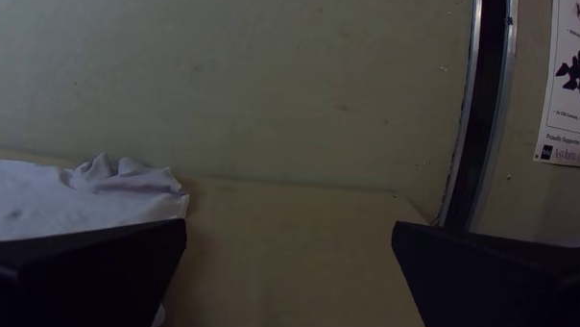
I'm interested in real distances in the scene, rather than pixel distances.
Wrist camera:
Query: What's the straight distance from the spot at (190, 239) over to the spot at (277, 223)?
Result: 0.119 m.
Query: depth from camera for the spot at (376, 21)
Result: 0.511 m.
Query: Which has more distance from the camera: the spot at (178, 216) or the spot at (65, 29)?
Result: The spot at (65, 29).
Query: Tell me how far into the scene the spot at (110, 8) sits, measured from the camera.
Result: 0.484 m.
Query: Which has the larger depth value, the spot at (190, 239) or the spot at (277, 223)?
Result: The spot at (277, 223).
